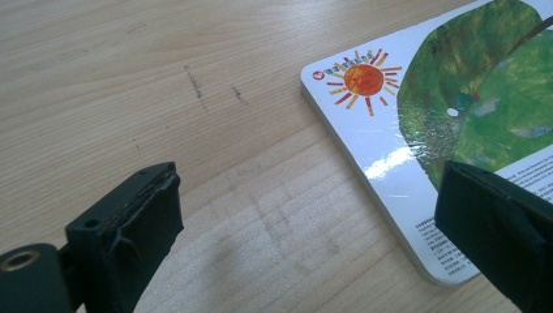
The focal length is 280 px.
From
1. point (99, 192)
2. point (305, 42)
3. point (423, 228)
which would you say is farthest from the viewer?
point (305, 42)

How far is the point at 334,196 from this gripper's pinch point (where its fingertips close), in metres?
0.03

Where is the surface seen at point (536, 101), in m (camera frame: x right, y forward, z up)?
(0.134, 0.145, 0.029)

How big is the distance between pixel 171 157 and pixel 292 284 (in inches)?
3.51

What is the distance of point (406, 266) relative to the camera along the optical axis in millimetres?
122

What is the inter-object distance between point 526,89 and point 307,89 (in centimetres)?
11.6

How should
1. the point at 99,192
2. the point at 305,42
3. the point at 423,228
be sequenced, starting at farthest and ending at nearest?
the point at 305,42 → the point at 99,192 → the point at 423,228

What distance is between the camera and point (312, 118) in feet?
0.53

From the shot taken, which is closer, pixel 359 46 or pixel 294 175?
pixel 294 175

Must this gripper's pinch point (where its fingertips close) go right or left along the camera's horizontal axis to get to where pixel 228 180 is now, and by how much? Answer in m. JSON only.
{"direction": "left", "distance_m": 0.034}

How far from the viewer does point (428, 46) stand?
0.17 m

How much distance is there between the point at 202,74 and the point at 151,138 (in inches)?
2.05

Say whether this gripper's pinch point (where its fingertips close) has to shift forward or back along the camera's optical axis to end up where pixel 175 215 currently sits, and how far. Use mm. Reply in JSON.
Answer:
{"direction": "back", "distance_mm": 28}

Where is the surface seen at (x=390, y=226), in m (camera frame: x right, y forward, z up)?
(0.052, 0.129, -0.032)

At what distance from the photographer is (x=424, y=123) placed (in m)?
0.14

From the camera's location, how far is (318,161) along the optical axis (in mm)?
148

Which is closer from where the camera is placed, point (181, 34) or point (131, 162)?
point (131, 162)

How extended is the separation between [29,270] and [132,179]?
0.102 ft

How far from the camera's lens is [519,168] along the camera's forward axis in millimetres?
130

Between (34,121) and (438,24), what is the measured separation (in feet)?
0.82

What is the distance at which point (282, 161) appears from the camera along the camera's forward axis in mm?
148

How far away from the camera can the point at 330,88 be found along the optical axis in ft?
0.51

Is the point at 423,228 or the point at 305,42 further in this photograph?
the point at 305,42

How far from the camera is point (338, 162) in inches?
5.80

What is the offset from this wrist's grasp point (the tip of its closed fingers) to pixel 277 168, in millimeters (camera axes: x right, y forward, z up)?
(-9, 33, 1)

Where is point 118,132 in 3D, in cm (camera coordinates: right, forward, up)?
(-9.0, 16.0, 1.4)

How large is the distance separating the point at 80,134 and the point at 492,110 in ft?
0.73
